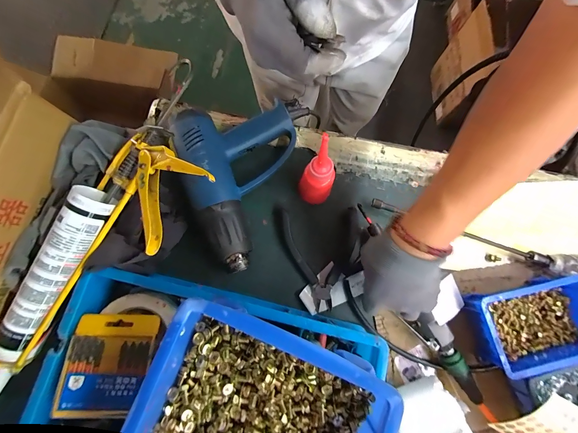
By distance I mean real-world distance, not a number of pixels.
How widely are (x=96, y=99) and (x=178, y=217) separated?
44.12 inches

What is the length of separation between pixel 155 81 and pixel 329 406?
4.265 feet

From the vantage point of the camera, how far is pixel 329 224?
1.394ft

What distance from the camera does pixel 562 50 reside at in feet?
0.70

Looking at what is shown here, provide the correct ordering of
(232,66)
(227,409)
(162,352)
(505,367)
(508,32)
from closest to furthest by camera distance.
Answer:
1. (162,352)
2. (227,409)
3. (505,367)
4. (508,32)
5. (232,66)

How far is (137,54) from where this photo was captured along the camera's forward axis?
1.09 metres

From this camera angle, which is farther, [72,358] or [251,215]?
[251,215]

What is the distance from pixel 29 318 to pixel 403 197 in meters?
0.52

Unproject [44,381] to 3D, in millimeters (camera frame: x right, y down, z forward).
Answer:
(-267, 180, 301)

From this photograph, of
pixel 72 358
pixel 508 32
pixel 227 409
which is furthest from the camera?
pixel 508 32

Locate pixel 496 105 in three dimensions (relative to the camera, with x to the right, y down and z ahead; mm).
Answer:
(199, -107, 256)

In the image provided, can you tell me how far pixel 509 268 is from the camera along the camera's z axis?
0.41 meters

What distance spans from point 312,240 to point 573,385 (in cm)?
40.2

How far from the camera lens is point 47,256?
0.982 ft

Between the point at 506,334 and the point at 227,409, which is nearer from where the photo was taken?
the point at 227,409

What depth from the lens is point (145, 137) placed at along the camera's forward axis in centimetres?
33.6

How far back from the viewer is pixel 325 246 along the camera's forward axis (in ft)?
1.38

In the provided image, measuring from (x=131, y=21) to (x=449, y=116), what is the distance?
1595mm

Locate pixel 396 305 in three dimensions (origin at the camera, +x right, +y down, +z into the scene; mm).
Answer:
(124, 102, 313)

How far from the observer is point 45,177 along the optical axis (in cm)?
34.5

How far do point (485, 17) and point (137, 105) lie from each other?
1524mm

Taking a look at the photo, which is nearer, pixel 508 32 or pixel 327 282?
pixel 327 282

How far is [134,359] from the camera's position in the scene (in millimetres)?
315
